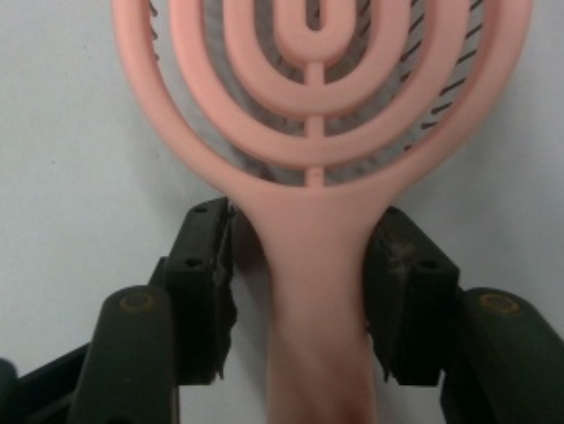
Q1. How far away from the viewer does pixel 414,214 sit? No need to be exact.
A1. 11 centimeters

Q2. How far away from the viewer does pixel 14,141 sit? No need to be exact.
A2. 10 centimeters

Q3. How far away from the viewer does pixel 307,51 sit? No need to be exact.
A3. 7 centimeters

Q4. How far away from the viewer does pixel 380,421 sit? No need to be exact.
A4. 11 centimeters

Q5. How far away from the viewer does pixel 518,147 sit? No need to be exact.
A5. 11 centimeters

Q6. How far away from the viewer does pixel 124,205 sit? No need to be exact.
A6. 11 centimeters

